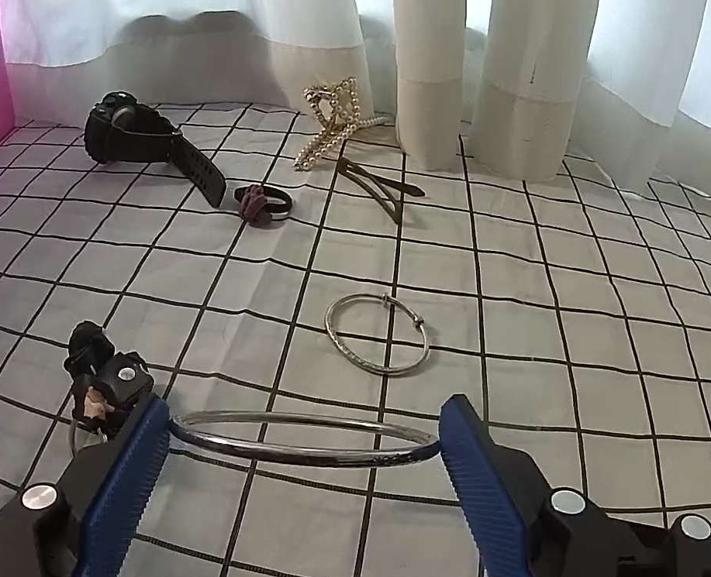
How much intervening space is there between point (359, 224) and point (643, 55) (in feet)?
0.875

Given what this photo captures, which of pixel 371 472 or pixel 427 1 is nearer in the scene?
pixel 371 472

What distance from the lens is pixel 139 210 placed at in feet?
0.933

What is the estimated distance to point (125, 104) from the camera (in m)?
0.302

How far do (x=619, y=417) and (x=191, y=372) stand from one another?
8.10 inches

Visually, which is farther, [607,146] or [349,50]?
[607,146]

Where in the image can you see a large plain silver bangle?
(301, 443)

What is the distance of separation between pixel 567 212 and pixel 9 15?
51.4 centimetres

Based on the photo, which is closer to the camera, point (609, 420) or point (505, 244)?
point (609, 420)

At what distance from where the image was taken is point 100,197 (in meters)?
0.291

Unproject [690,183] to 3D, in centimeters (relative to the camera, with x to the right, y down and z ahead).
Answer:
(33.5, -10.3, 38.1)

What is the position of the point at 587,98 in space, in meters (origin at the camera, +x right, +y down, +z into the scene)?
(0.210, -0.166, 0.367)

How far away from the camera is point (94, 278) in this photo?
23.8cm

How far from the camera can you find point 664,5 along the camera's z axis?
0.827 feet

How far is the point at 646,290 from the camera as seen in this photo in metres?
0.272

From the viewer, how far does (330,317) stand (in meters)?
0.235

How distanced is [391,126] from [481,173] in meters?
0.094

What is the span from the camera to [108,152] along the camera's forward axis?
28.6 centimetres
